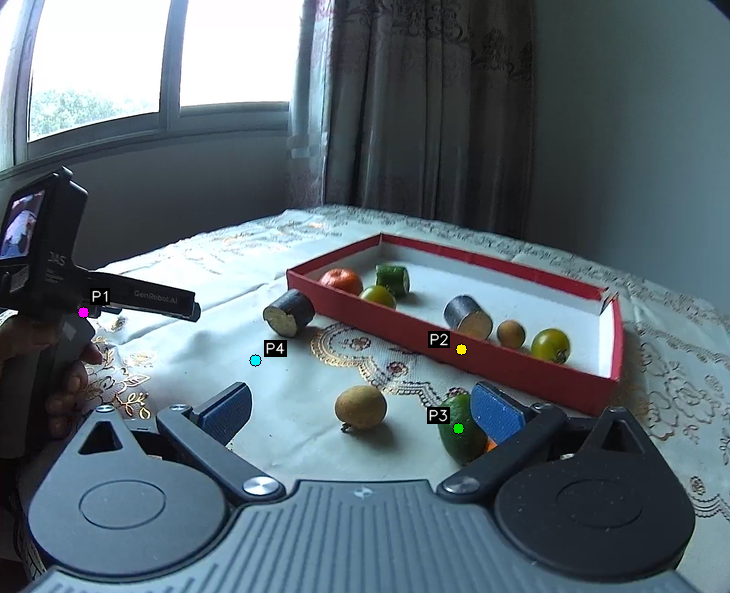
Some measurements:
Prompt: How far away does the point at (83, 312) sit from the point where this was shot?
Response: 18.8 centimetres

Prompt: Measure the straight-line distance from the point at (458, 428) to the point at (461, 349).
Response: 8.2 centimetres

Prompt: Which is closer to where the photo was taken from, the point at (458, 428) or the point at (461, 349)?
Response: the point at (458, 428)

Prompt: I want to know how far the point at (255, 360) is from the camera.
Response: 25.8 centimetres

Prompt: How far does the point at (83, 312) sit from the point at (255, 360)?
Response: 14.4 centimetres

